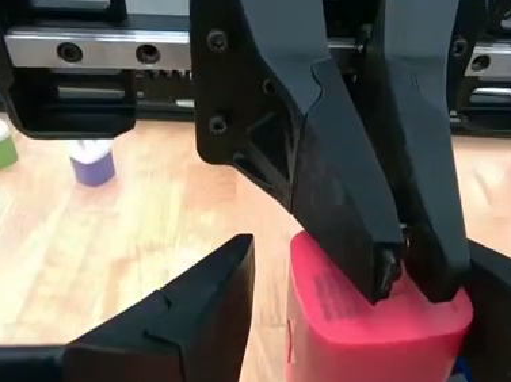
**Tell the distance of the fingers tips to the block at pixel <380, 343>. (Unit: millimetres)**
34 mm

